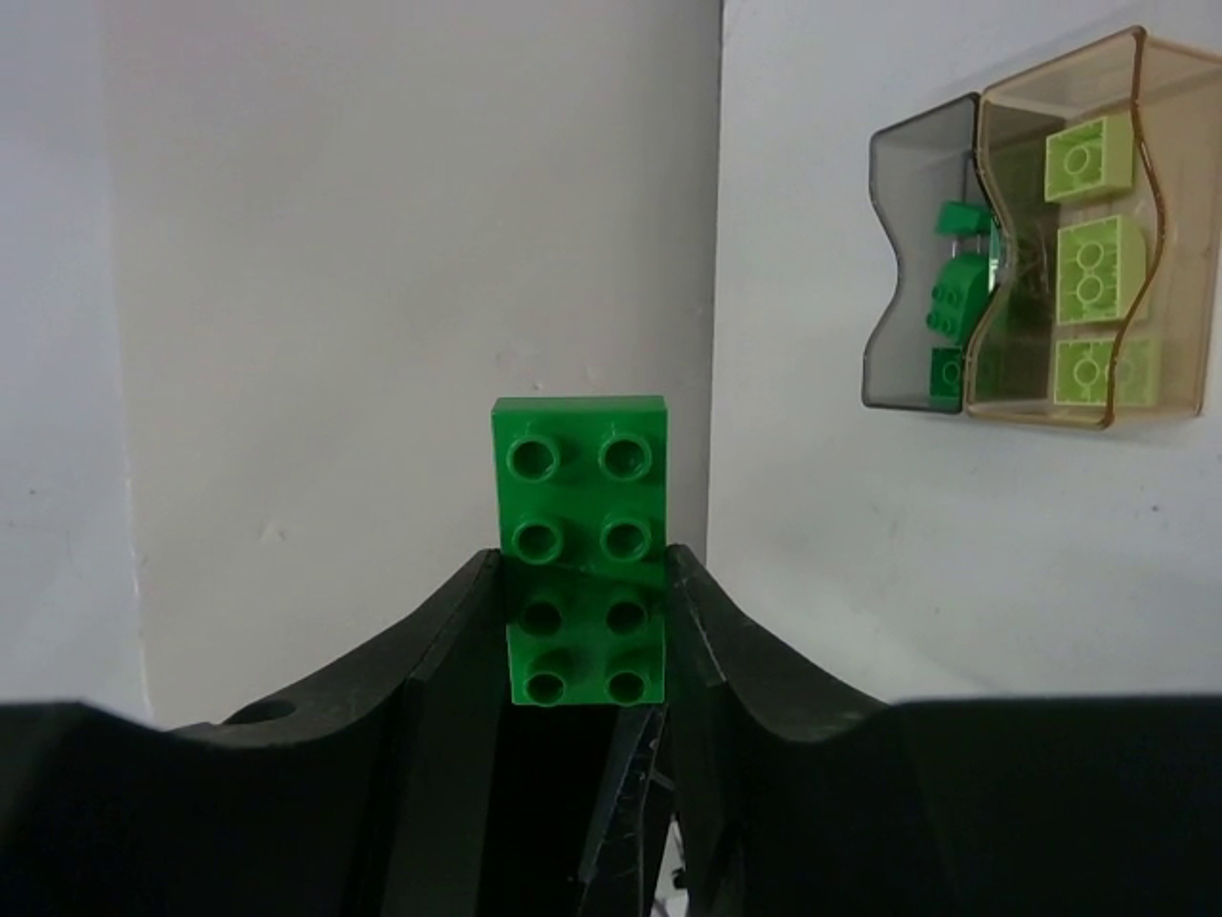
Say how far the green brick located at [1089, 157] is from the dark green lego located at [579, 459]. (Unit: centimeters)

34.9 cm

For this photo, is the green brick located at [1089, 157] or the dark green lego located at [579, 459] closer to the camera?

the dark green lego

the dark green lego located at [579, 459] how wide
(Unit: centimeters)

3.0 cm

